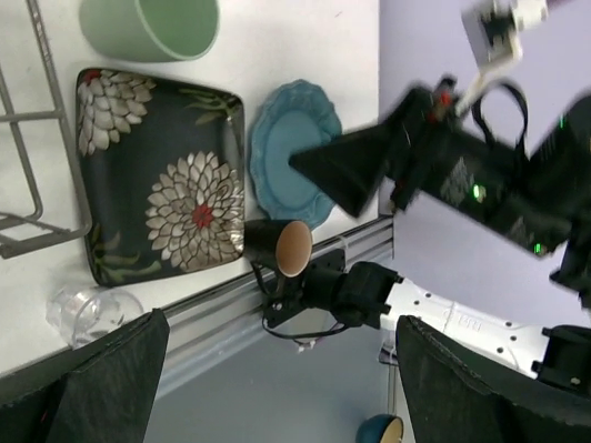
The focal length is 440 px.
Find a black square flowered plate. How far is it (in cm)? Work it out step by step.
Pixel: (161, 141)
Edge pixels: (160, 79), (160, 278)
Apparent span = 278 - 79 = 199 px
Actual span ≈ 19.3 cm
Depth = focal length · actual span / apparent span = 440 · 19.3 / 199 = 42.7 cm
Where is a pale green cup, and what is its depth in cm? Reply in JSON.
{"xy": [132, 30], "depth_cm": 31.5}
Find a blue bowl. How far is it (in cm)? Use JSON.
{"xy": [379, 438], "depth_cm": 86.5}
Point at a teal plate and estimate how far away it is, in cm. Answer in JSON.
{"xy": [297, 121], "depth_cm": 59.2}
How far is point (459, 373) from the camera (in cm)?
9.1
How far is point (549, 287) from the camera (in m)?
0.732
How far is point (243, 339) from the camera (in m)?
0.592
